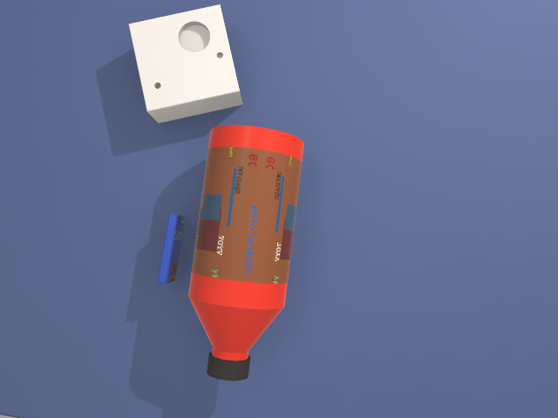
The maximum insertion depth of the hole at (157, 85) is 0.9 cm.
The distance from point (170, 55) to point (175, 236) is 13.7 cm.
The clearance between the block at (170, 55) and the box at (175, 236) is 7.8 cm.
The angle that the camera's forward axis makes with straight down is 4°.
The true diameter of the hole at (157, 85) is 0.5 cm.
